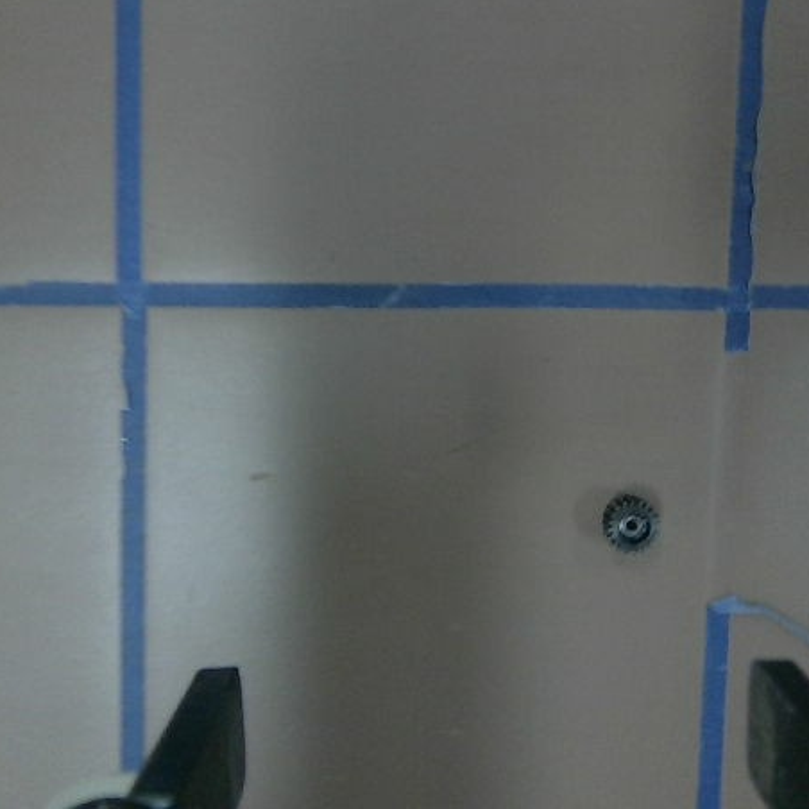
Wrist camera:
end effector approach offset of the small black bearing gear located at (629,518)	0.195m.
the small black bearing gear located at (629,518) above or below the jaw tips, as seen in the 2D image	Above.
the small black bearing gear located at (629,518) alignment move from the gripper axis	Right: 0.075m, down: 0.022m.
